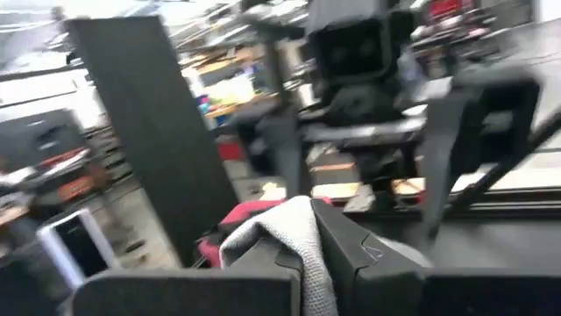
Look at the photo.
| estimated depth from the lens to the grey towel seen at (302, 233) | 76 mm. |
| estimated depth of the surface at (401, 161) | 545 mm. |
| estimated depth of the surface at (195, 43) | 4551 mm. |
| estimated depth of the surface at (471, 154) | 166 mm. |
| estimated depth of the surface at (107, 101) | 1492 mm. |
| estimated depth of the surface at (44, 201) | 2642 mm. |
